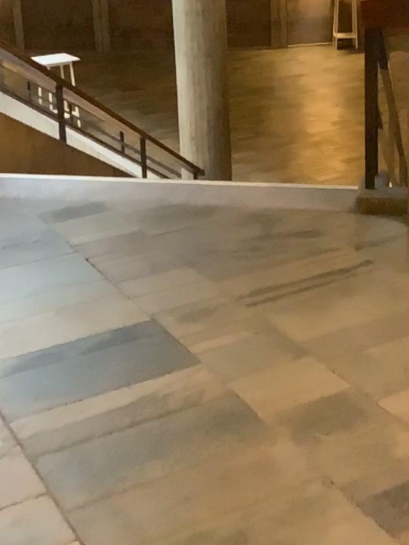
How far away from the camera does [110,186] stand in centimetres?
467

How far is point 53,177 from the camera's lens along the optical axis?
4829mm

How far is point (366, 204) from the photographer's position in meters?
4.33

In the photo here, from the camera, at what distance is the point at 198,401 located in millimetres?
2868

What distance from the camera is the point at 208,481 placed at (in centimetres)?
252

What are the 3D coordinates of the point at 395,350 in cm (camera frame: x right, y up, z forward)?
(58, -24, 308)

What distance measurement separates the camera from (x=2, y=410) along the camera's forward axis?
286cm

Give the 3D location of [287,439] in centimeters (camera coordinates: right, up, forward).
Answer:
(22, -43, 267)

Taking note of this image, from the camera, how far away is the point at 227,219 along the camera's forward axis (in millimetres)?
4236

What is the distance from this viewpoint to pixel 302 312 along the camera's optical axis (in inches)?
132

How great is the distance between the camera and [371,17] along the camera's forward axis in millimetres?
3772

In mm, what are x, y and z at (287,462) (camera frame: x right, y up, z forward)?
(210, -472, 2573)
